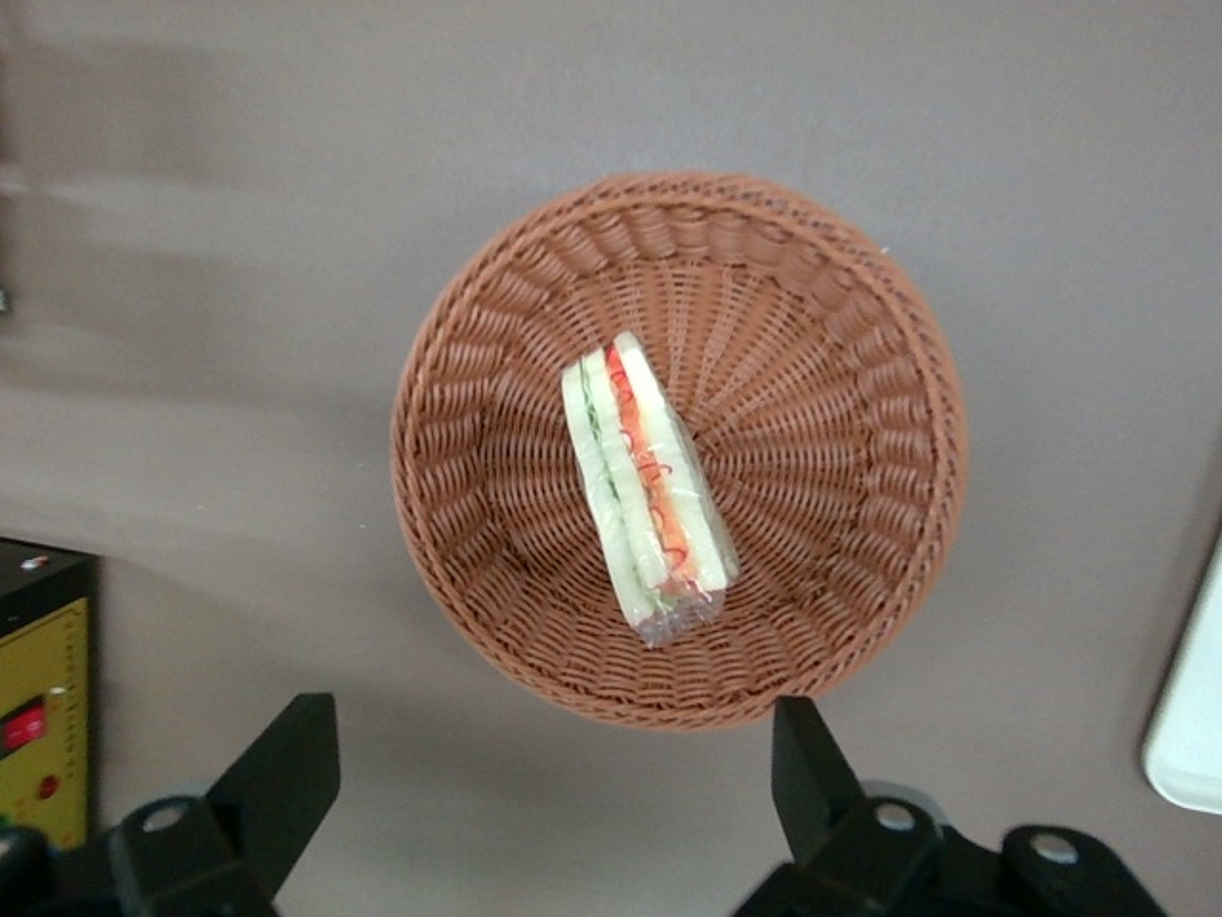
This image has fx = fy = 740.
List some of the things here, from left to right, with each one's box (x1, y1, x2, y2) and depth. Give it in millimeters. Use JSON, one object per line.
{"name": "yellow black box", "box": [0, 539, 97, 850], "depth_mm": 435}
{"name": "brown wicker basket", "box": [391, 172, 966, 730], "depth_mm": 405}
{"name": "wrapped sandwich", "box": [561, 332, 739, 646], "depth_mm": 321}

